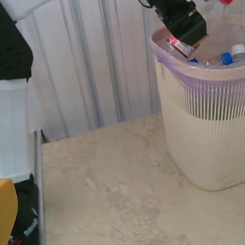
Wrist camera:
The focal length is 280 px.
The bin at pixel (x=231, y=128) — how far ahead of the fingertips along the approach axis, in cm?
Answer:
34.4 centimeters
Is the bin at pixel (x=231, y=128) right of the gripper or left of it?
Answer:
right
